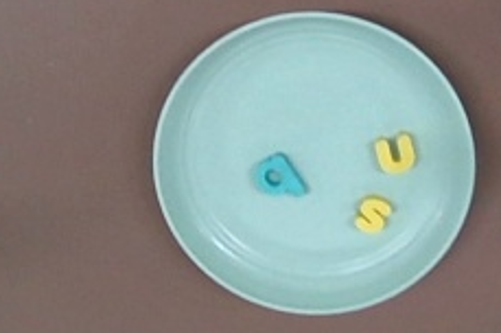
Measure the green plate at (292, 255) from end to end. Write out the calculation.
Real size ≈ 19.9 cm
Edge pixels: (152, 163), (475, 163)
Size in the image = 475 − 152 = 323 px
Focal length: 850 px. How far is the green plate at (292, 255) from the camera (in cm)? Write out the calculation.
Depth = focal length × real size ÷ size in the image = 850 × 19.9 ÷ 323 = 52.4 cm
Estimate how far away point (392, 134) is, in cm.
53.7
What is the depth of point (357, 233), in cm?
55.7
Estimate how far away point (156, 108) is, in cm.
53.9
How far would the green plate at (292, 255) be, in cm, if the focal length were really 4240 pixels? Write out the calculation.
Depth = focal length × real size ÷ size in the image = 4240 × 19.9 ÷ 323 = 261.2 cm
